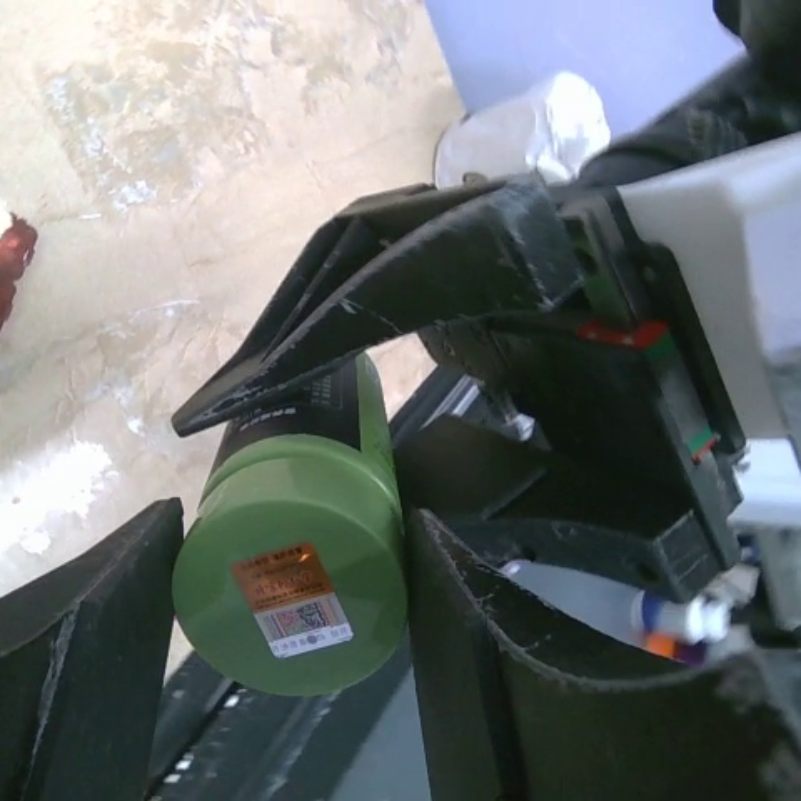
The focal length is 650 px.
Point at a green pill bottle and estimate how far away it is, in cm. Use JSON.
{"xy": [289, 583], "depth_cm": 13.1}
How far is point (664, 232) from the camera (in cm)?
11.6
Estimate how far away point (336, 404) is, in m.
0.168
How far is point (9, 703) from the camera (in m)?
0.060
